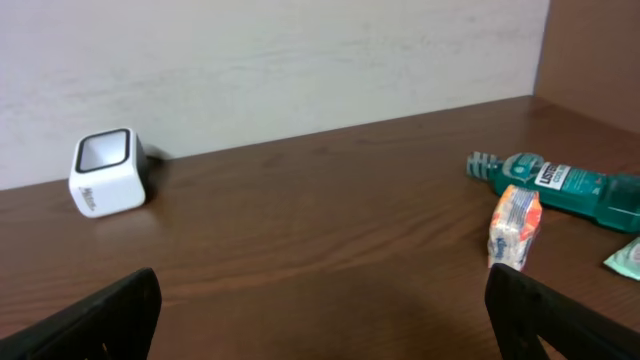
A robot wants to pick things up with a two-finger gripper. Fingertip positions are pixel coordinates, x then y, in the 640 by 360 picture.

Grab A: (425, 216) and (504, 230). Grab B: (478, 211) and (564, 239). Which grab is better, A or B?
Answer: B

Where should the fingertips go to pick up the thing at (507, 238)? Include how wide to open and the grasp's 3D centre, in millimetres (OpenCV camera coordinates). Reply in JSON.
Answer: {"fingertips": [[481, 222], [549, 245]], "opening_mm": 59, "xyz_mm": [189, 53, 309]}

